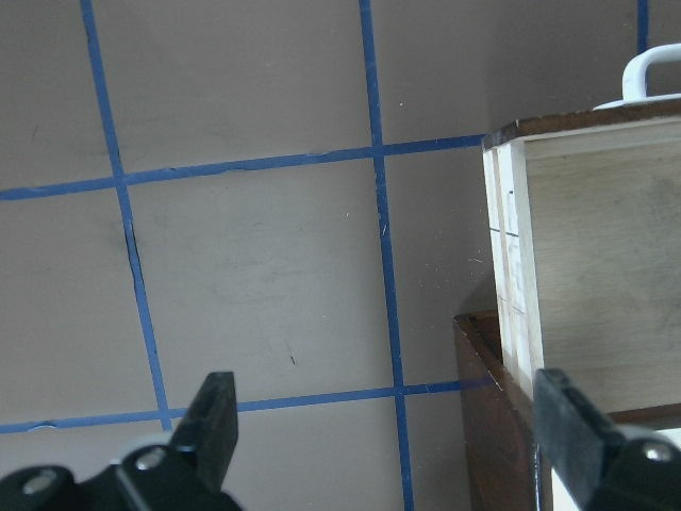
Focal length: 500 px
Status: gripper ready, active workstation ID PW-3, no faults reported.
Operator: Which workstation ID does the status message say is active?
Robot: The active workstation ID is PW-3.
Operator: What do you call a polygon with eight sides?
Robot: An octagon
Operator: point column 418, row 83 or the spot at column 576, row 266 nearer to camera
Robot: the spot at column 576, row 266
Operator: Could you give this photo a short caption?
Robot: A wooden box-like piece with a white handle sits beside a grey surface marked with a grid of blue lines.
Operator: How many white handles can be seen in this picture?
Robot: There is one white handle, at the upper right.
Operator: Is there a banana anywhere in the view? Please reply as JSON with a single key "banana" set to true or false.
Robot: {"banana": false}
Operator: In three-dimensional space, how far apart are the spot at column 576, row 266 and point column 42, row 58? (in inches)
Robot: 18.5 in
